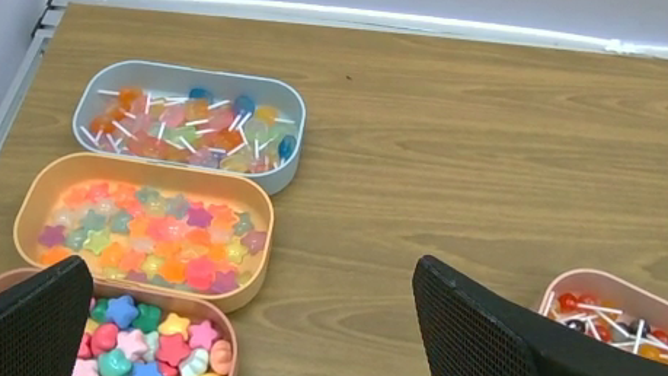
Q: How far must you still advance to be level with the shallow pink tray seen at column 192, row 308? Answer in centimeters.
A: Looks like 11.6 cm.
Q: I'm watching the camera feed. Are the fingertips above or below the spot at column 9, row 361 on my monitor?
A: In the image, the fingertips are above the spot at column 9, row 361.
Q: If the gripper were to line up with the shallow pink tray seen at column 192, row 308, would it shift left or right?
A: Left, as far as I can tell.
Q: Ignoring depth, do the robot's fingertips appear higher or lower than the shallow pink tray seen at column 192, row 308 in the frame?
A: The robot's fingertips are higher in the frame.
